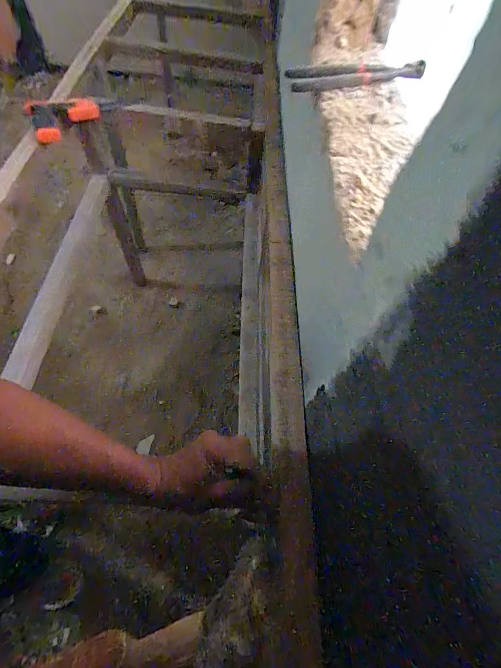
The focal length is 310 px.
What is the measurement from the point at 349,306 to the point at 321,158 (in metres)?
0.244

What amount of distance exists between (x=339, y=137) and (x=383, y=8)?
0.988 feet

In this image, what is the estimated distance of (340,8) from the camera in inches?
20.06

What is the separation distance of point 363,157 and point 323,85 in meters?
0.184

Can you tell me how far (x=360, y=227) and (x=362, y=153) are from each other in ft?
0.463

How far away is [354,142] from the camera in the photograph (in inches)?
16.15

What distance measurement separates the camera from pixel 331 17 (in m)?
0.520

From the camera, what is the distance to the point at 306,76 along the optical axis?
0.483 meters

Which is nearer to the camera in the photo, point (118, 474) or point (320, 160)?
point (118, 474)

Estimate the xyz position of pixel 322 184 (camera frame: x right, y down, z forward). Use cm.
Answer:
(9.0, -18.7, 38.7)

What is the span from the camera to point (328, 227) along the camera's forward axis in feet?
1.165

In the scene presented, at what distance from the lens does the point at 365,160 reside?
1.270 feet

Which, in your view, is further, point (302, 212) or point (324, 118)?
point (324, 118)

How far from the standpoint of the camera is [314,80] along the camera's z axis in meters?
0.477

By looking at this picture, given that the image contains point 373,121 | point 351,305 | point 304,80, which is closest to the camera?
point 351,305

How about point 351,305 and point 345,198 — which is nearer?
point 351,305

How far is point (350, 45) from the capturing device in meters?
0.547

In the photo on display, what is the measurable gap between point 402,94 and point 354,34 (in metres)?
0.172

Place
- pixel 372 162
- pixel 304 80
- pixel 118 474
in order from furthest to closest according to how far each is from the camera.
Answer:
pixel 304 80, pixel 372 162, pixel 118 474

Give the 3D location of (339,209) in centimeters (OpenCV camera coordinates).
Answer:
(10.2, -14.3, 35.5)

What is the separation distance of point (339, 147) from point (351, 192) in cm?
9.1

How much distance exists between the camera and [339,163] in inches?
15.24

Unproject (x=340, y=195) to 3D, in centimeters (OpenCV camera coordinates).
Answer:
(10.6, -16.4, 36.4)
